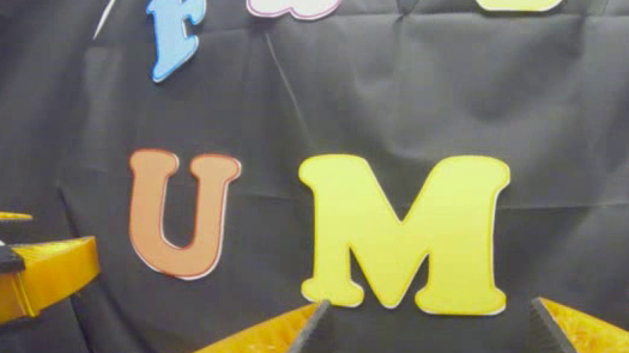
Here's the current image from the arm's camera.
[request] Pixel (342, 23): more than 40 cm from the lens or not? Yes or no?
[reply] Yes.
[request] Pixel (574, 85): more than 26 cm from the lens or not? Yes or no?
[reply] Yes.
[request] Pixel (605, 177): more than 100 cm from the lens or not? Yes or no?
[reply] No.
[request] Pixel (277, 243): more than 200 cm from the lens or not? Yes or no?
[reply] No.
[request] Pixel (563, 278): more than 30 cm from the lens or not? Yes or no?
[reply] Yes.
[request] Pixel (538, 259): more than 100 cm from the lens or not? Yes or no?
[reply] No.
